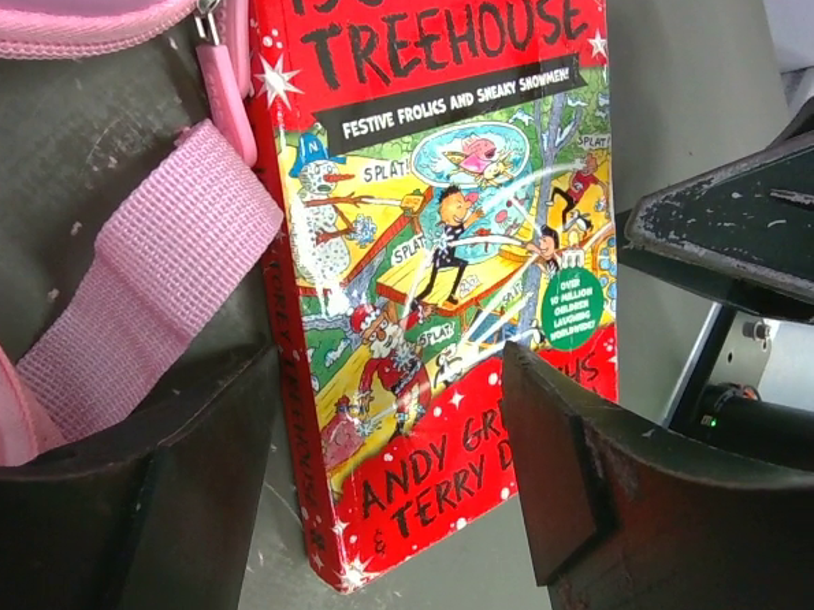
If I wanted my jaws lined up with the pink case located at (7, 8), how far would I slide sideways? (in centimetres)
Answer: Left: 6 centimetres.
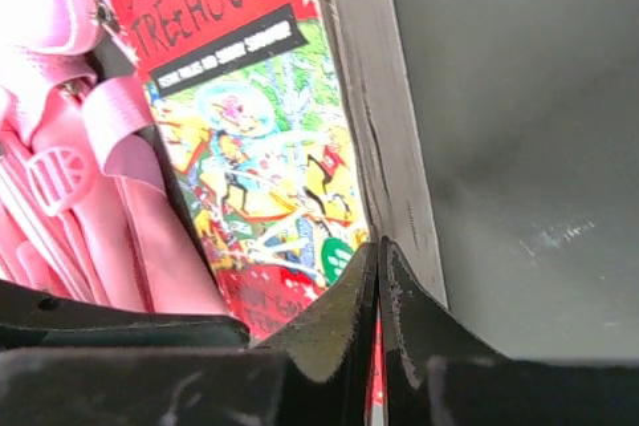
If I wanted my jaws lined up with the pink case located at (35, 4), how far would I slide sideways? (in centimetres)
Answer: Left: 14 centimetres.
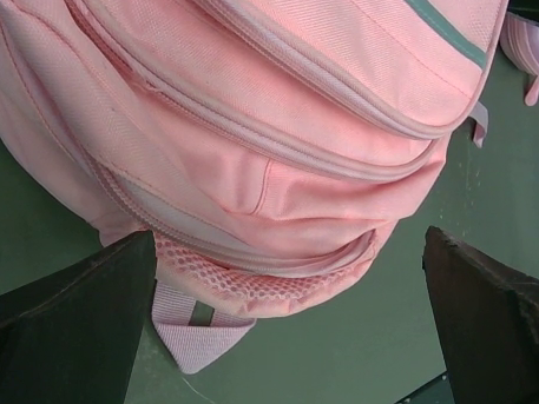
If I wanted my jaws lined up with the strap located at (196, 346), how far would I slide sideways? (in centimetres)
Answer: Left: 5 centimetres.
